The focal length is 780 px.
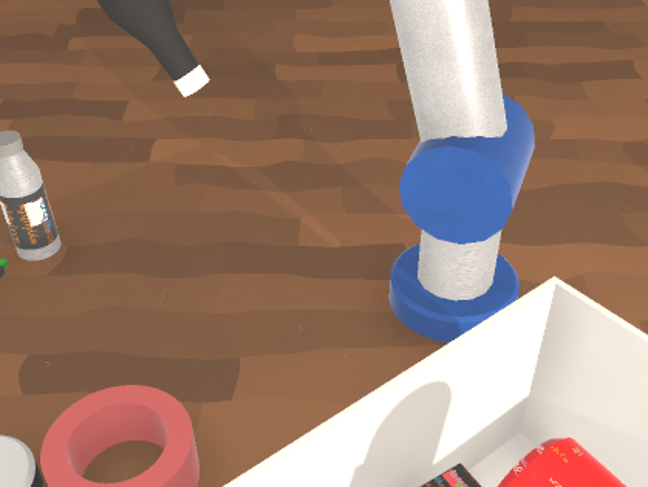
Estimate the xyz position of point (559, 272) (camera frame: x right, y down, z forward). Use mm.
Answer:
(248, 31, 817)

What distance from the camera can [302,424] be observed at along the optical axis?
0.663 meters

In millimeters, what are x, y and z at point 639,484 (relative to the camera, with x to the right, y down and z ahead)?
(230, 176, 559)

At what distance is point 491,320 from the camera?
0.518 m

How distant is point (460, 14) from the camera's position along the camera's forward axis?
580 millimetres

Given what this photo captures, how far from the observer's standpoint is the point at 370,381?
0.701 meters

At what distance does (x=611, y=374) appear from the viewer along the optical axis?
1.766ft

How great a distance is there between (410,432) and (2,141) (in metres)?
0.507

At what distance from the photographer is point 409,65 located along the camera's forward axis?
24.40 inches

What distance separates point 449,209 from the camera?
2.149 feet

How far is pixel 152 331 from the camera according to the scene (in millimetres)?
755

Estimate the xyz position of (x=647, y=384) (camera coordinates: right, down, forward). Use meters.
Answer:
(0.216, 0.094, 0.515)

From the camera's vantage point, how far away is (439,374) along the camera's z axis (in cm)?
50.4
